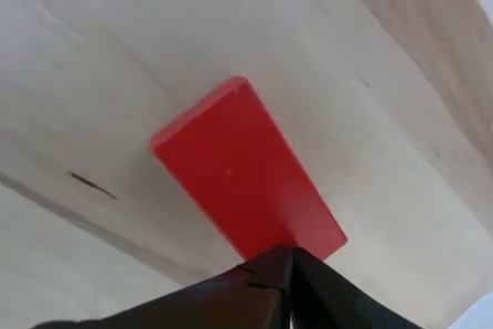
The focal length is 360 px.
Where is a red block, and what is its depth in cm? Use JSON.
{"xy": [222, 149], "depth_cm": 9.1}
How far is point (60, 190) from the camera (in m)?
0.095
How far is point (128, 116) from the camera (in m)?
0.093
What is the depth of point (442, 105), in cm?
11.7
